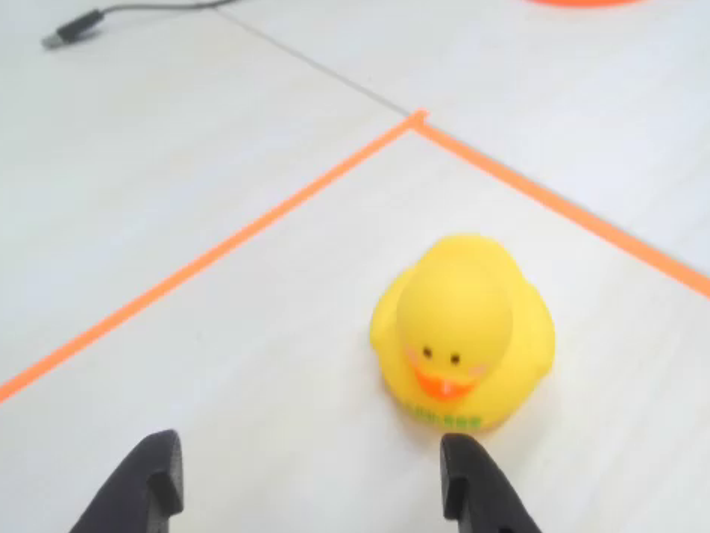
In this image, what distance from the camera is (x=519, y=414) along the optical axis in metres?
0.176

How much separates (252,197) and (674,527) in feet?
0.723

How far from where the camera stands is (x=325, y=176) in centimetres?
27.6

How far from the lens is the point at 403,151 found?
285 mm

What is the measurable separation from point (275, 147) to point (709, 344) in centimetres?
22.5

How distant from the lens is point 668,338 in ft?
0.633

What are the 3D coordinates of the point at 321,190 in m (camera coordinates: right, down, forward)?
(-0.018, -0.040, 0.271)

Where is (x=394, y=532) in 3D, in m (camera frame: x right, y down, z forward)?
(0.012, 0.078, 0.149)

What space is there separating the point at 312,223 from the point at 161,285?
78 millimetres

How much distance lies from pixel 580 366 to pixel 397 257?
89 millimetres

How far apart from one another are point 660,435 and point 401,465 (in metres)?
0.082

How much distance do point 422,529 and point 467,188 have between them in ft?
0.543

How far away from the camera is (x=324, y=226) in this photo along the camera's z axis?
254mm

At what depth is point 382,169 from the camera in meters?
0.277

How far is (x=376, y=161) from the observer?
0.281 m

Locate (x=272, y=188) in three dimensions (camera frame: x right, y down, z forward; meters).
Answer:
(-0.044, -0.041, 0.275)

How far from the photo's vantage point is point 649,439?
0.164 meters

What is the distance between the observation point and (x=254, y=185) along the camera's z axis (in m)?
0.278
